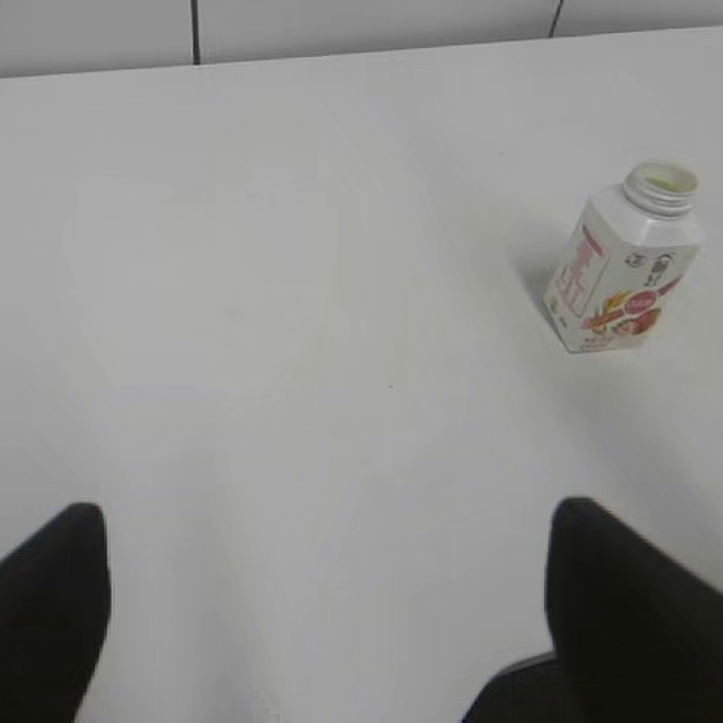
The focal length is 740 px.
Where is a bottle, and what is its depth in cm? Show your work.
Position in the image: (637, 237)
Endpoints: (580, 349), (673, 165)
Size in pixels = √((673 - 580)² + (349 - 165)²) = 206 px
Real size ≈ 11.8 cm
Depth = focal length · real size / size in pixels = 740 · 11.8 / 206 = 42.4 cm
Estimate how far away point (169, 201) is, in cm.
54.6
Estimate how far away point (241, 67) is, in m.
0.683
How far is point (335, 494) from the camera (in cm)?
38.7
